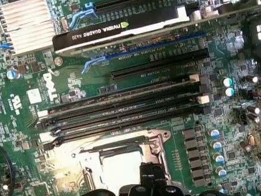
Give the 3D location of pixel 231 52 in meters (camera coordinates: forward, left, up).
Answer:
(0.212, -0.093, 0.041)

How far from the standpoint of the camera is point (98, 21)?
0.212 m

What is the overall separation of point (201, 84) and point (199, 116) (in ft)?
0.111

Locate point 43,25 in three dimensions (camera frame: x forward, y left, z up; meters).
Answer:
(0.205, 0.076, 0.064)

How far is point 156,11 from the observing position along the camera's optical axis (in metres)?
0.143

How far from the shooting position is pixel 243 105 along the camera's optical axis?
219 millimetres

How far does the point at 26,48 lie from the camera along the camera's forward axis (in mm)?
208

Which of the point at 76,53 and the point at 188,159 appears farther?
the point at 188,159

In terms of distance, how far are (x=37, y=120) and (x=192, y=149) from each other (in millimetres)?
153

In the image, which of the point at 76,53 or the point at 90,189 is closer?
the point at 76,53

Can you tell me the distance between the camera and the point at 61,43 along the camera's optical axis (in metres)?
0.150

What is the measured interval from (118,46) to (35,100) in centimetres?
11.3

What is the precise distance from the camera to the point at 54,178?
0.236 m

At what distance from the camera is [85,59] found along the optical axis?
0.217m

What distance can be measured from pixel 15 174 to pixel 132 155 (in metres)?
0.123

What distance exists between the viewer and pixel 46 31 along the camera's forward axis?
0.206m

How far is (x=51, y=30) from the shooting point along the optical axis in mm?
207

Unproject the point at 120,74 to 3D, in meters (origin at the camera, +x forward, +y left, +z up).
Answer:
(0.208, 0.009, 0.021)

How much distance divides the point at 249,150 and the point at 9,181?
236 millimetres

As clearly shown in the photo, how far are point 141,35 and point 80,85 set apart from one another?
99 mm
